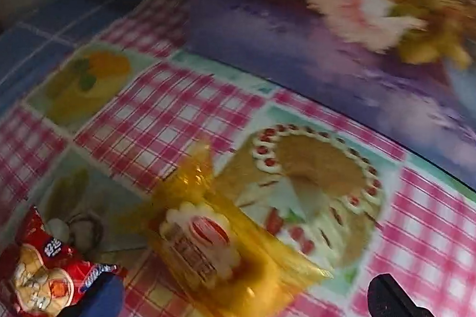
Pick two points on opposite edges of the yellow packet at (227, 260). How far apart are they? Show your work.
True size ≈ 9.1 cm
Edges: (156, 186), (277, 312)
Size in pixels = √((277 - 156)² + (312 - 186)²) = 175 px
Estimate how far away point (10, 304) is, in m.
0.12
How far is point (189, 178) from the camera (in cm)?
14.9
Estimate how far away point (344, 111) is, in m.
0.23
